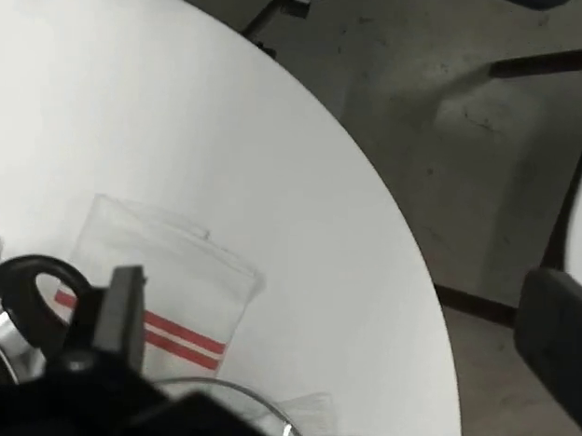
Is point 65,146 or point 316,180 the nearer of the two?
point 65,146

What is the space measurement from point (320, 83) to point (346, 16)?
0.160m

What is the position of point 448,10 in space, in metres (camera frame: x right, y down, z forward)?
(0.349, -0.470, 1.606)

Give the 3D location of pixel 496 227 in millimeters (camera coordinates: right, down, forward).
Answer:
(471, 23, 1670)

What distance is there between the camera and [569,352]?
0.488 ft

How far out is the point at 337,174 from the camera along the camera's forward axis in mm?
620

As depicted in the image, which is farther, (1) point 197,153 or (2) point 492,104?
(2) point 492,104

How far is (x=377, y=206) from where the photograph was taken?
634 millimetres

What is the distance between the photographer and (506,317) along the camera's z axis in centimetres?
142.7

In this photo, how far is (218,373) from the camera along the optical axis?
0.589 meters

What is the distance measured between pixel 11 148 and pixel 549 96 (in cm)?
145.3

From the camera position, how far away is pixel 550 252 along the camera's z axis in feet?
4.015

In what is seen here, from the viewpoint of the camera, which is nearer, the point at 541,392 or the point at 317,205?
the point at 317,205

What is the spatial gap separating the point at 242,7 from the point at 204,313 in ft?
3.169

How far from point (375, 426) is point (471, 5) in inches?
48.85

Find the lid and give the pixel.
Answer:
(255, 408)

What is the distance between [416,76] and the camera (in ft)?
5.205

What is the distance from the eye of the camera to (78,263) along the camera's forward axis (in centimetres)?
54.6
